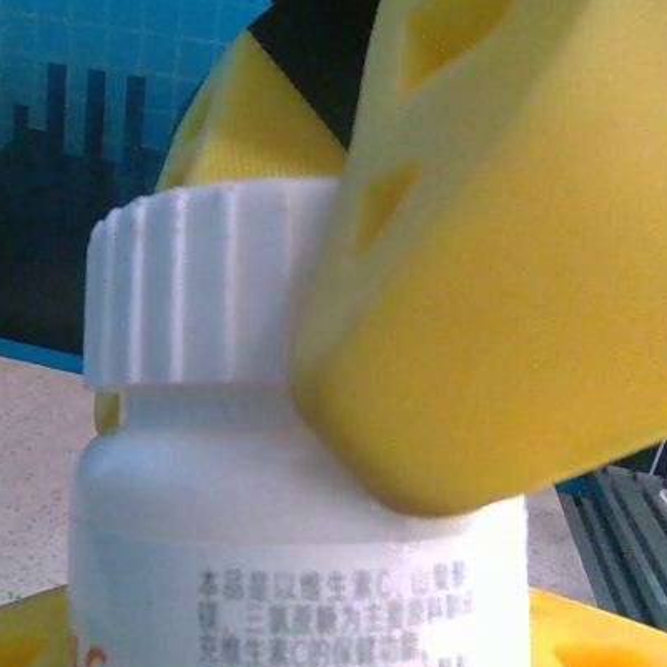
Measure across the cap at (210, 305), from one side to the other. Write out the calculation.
Physical size ≈ 1.5 cm
Edge pixels: (210, 185), (210, 385)
Apparent size = 385 - 185 = 200 px
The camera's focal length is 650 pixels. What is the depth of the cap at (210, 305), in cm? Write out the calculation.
Distance = focal length × physical size / apparent size = 650 × 1.5 / 200 = 4.9 cm
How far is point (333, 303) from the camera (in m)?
0.042
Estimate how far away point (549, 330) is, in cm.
3.8
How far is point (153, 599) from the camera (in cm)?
4.6
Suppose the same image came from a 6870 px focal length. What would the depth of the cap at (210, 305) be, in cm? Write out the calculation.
Distance = focal length × physical size / apparent size = 6870 × 1.5 / 200 = 51.5 cm
